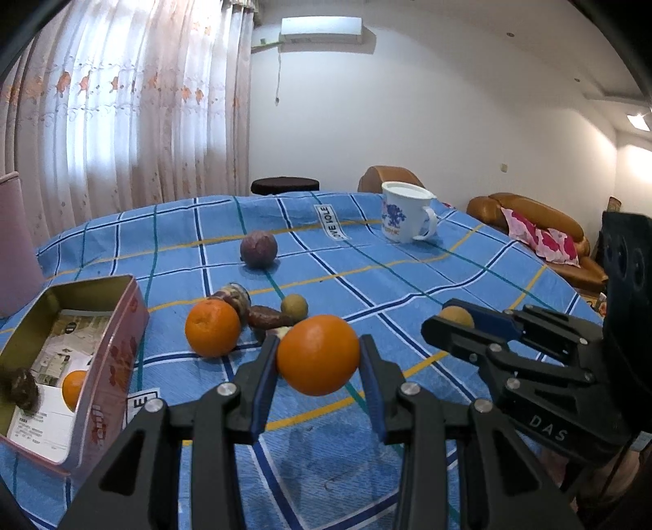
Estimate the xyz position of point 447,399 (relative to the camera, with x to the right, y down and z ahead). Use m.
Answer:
(0.098, 0.091, 0.155)

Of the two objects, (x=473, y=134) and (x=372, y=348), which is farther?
(x=473, y=134)

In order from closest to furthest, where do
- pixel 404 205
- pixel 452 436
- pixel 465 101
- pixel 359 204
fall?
pixel 452 436 → pixel 404 205 → pixel 359 204 → pixel 465 101

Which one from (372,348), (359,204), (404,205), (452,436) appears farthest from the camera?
(359,204)

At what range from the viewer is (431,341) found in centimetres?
13.4

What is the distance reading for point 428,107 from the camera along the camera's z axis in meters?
1.941

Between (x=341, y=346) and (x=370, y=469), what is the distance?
86 mm

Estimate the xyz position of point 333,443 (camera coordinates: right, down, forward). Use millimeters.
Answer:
(9, 101, 129)

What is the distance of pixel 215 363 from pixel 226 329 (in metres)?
0.032

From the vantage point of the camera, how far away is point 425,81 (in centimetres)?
179.2

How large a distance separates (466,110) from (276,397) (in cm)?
304.1

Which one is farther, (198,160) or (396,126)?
(396,126)

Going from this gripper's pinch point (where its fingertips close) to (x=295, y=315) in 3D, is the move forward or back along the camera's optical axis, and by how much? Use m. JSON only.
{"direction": "forward", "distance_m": 0.091}

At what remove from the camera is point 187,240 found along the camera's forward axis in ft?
1.190

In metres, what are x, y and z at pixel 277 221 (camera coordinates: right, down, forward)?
(-0.071, -0.100, 0.421)

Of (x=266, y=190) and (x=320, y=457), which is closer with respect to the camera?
(x=320, y=457)

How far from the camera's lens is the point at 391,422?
66mm

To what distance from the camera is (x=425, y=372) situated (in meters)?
0.181

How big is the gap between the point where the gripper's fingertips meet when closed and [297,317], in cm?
9.4

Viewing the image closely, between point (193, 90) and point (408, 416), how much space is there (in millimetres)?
1990

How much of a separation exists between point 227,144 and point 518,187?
329.3cm

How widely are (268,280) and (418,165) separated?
256.0cm

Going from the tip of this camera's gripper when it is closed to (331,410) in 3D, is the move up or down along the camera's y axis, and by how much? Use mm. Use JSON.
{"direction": "down", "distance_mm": 54}

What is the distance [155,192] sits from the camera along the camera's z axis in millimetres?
1128

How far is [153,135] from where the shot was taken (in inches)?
38.39

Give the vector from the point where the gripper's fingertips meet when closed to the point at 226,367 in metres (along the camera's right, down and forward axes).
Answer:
(-0.072, 0.034, 0.047)

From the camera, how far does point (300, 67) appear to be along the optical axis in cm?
183.9
